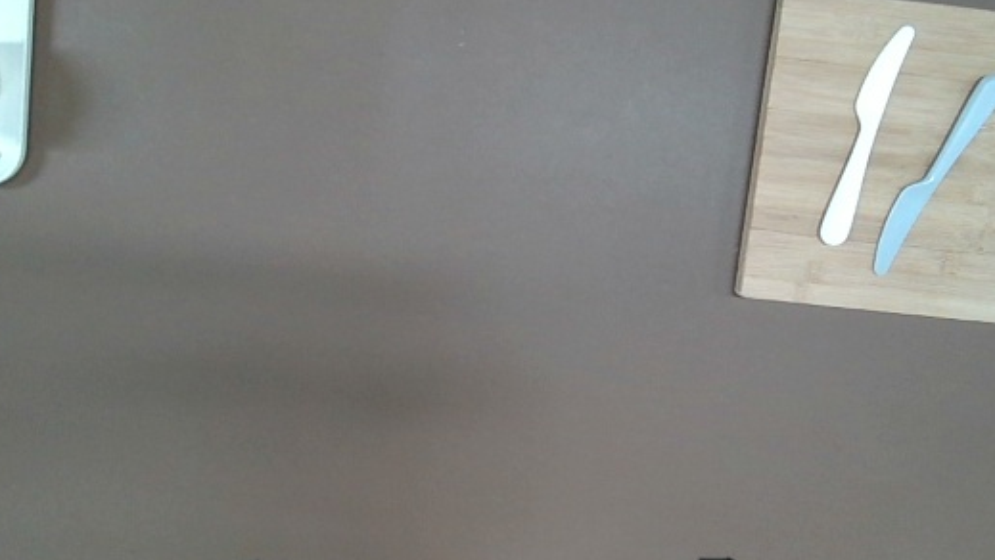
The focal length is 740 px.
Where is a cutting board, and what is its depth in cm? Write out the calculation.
Pixel: (976, 261)
Opposite edges: (933, 315), (969, 10)
Apparent span = sqrt((969 - 933)^2 + (315 - 10)^2) = 307 px
Real span ≈ 23.9 cm
Distance from the camera = focal length * real span / apparent span = 740 * 23.9 / 307 = 57.6 cm
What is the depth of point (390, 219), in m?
0.587
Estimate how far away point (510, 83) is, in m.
0.573
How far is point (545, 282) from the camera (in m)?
0.599
